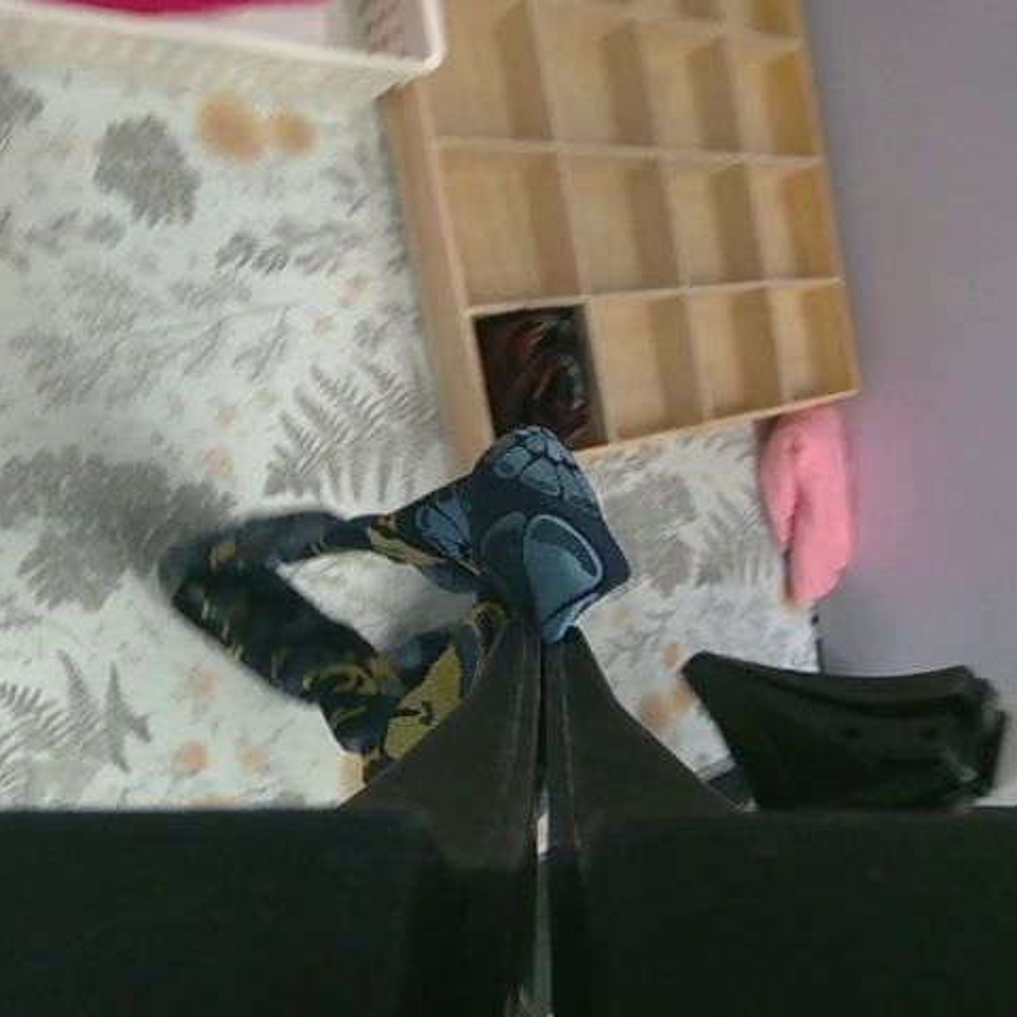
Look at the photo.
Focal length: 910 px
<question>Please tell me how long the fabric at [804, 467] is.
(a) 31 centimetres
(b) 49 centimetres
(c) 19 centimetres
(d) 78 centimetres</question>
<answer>(c) 19 centimetres</answer>
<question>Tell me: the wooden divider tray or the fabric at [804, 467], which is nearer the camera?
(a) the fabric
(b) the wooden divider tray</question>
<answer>(b) the wooden divider tray</answer>
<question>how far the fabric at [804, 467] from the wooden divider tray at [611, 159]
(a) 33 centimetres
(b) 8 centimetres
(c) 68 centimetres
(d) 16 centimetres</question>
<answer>(a) 33 centimetres</answer>
